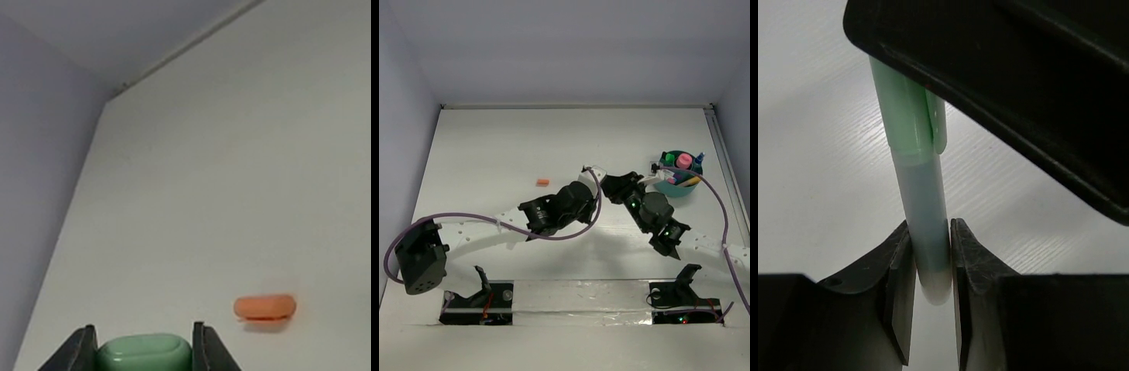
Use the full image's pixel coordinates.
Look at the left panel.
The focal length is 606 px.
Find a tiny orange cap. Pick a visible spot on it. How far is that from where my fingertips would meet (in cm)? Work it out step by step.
Where the fingertips would meet: pixel (146, 345), depth ≈ 14.9 cm
Tiny orange cap: pixel (264, 307), depth ≈ 40.1 cm
Ahead = object depth - fingertip depth = 40.1 - 14.9 = 25.2 cm
Right of the fingertips ≈ 6.9 cm
Down from the fingertips ≈ 0.8 cm
Straight-line distance = √(ahead² + right² + down²) = √(25.2² + 6.9² + 0.8²) = 26.1 cm
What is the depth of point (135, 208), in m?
0.66
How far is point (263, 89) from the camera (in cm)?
55.2
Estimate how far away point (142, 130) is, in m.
0.74
